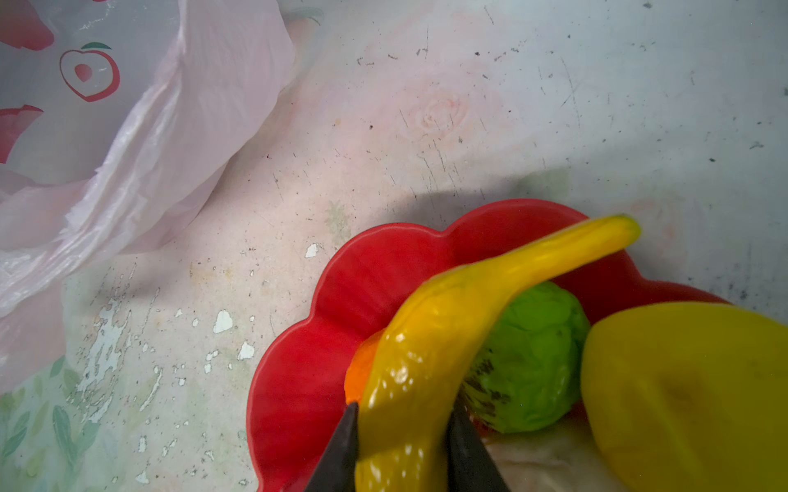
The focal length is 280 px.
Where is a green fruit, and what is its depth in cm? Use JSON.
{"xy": [521, 385], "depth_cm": 10.7}
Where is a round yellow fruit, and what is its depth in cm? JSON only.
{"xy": [685, 370], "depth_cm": 7.7}
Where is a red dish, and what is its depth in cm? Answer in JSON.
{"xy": [395, 255], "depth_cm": 16.2}
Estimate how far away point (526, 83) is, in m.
0.197
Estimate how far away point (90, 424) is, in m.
0.268
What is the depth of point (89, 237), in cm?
14.1
